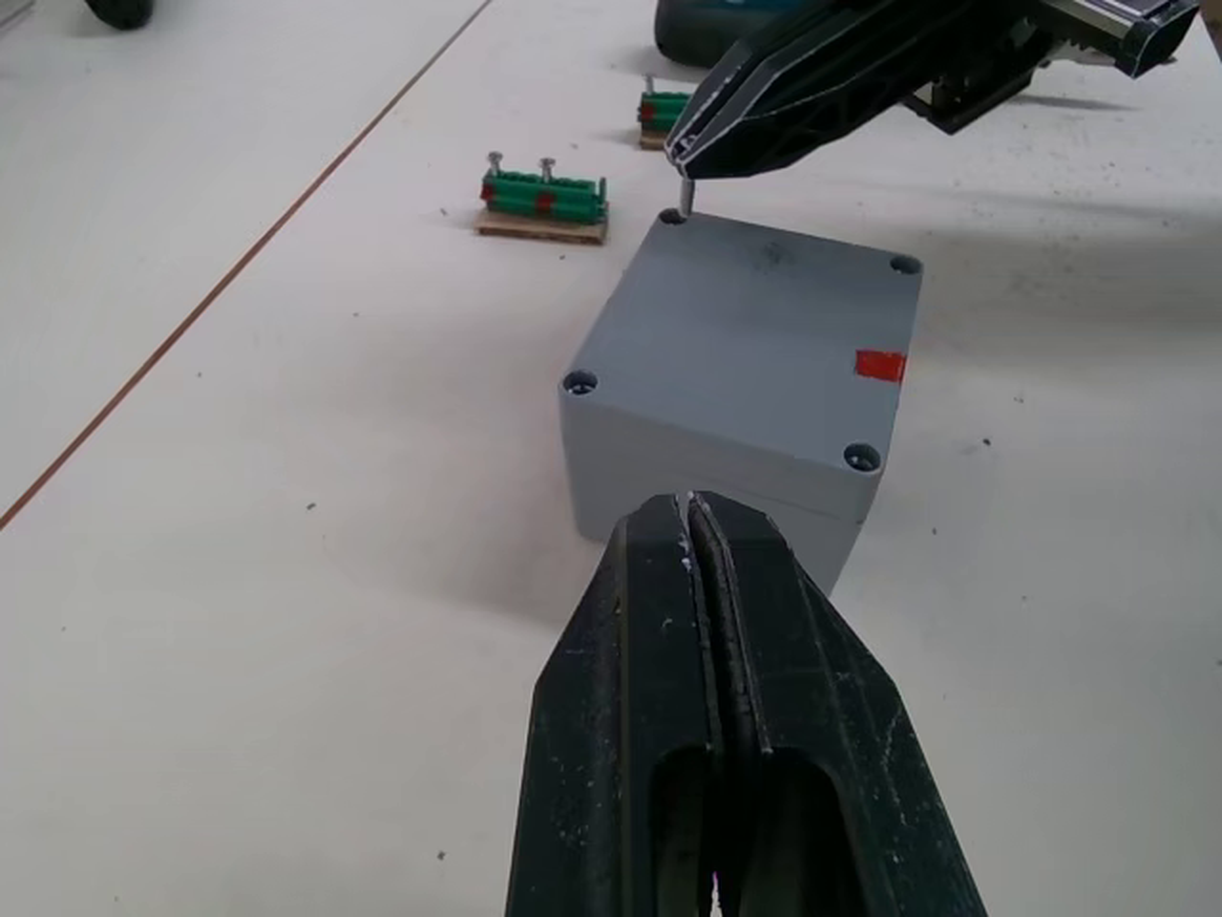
1. width of the lid? Use cm. Leave out the unit.
7
